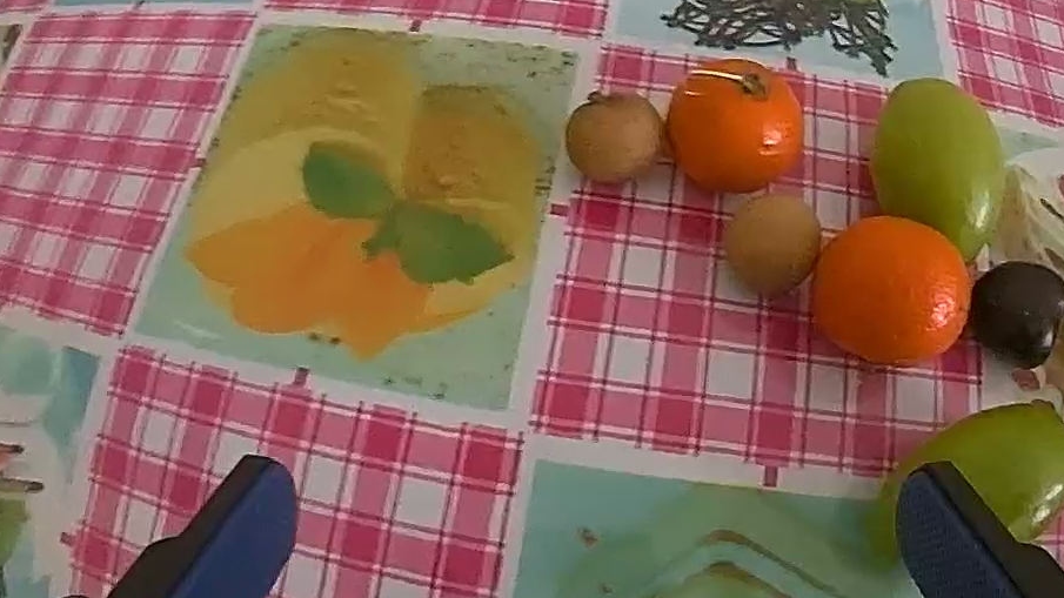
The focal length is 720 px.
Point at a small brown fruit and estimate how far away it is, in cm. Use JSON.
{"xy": [614, 136], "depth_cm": 18.5}
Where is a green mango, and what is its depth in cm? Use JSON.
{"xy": [934, 147], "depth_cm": 17.3}
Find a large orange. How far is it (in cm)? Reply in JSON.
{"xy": [888, 279], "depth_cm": 15.6}
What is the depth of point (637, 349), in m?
0.183
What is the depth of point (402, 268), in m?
0.191
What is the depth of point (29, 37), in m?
0.230
